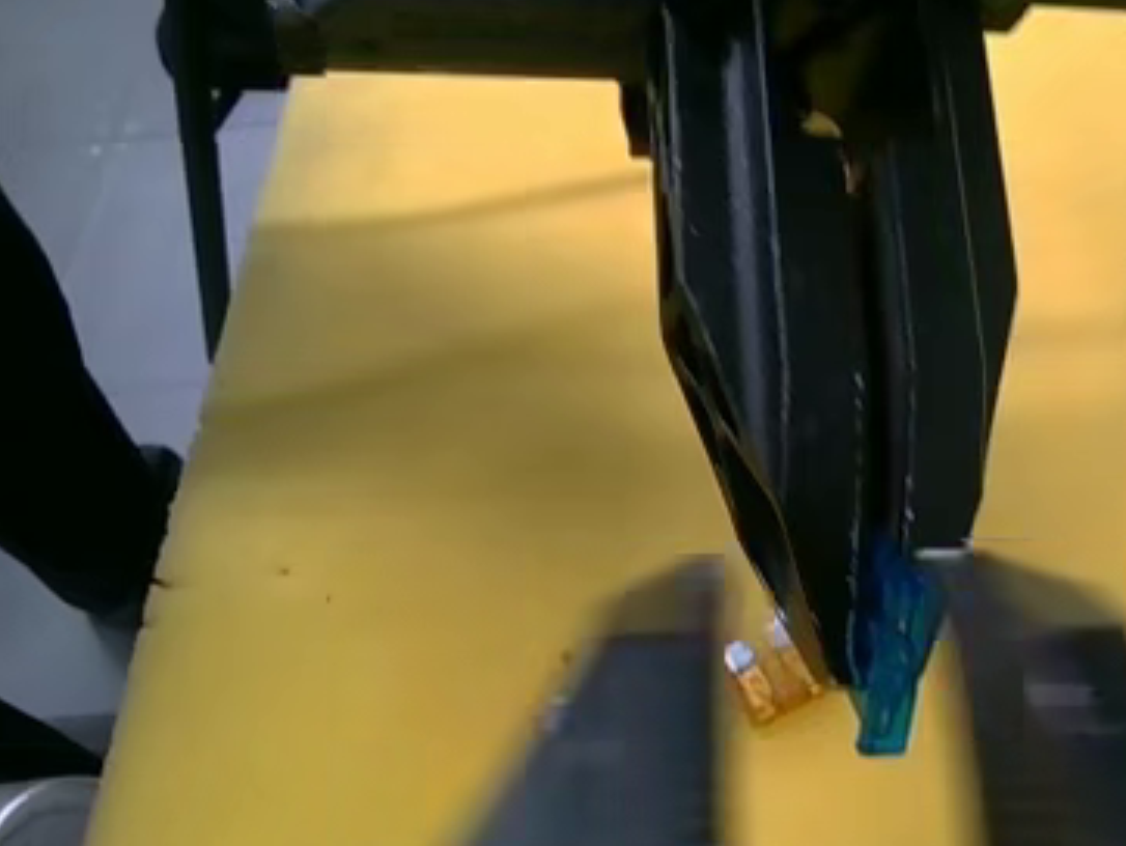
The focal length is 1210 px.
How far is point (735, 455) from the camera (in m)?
0.114
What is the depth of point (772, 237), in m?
0.112
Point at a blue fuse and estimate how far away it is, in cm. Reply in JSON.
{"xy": [900, 617], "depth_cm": 10.5}
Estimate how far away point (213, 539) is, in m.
0.275
